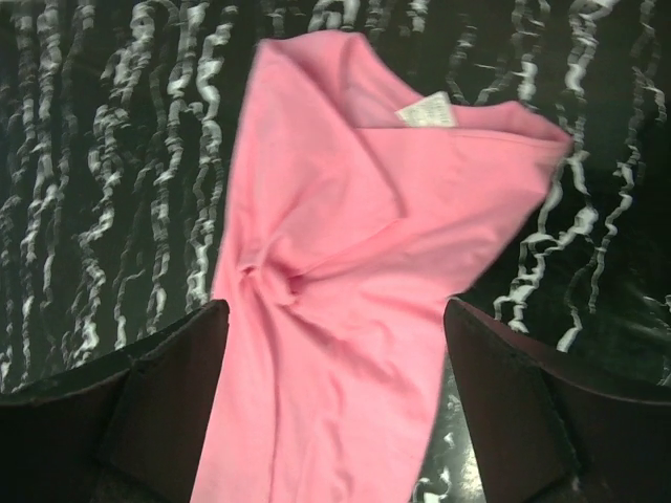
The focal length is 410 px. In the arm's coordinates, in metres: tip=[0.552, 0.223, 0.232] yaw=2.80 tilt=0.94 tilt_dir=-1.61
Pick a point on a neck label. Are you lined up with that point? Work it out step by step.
Neck label: pixel (425, 109)
Going straight down, the gripper lands at: (432, 280)
Offset right in the picture ~ -0.003 m
Offset up in the picture ~ 0.144 m
Picture right, in the arm's axes = (cos(yaw), sin(yaw)) = (cos(2.80), sin(2.80)) = (-0.942, 0.335)
Picture up, in the arm's axes = (-sin(yaw), cos(yaw)) = (-0.335, -0.942)
Move = offset right * picture right + offset up * picture up = -0.003 * (-0.942, 0.335) + 0.144 * (-0.335, -0.942) = (-0.045, -0.137) m
New position = tip + move = (0.552, 0.223) + (-0.045, -0.137) = (0.507, 0.086) m
Length of the move = sqrt((-0.045)**2 + (-0.137)**2) = 0.144 m
Lined up (within 0.02 m)? 0.144 >= 0.02, so no
